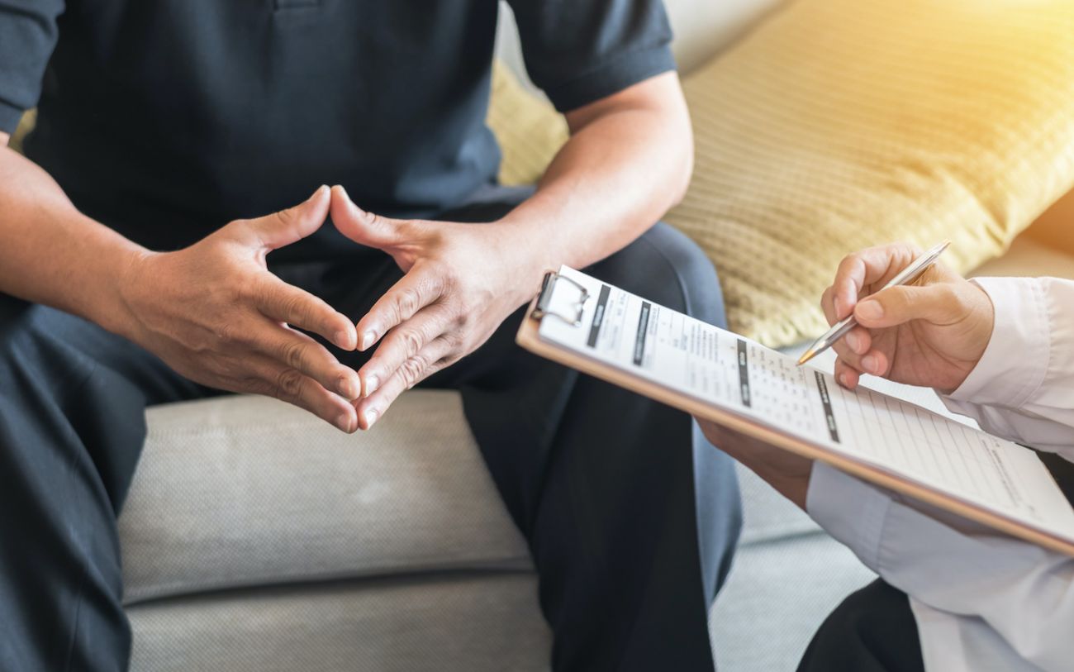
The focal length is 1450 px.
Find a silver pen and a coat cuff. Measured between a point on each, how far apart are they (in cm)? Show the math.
Silver pen: at (853, 322), depth ≈ 95.1 cm
Coat cuff: at (1010, 345), depth ≈ 94.0 cm
Difference across the image ≈ 10.1 cm
Depth difference = 95.1 − 94.0 = 1.1 cm
Total distance = √(difference across the image² + depth difference²) = √(10.1² + 1.1²) = 10.2 cm
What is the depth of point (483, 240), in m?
1.05
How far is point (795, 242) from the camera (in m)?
1.31
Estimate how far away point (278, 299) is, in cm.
95.7
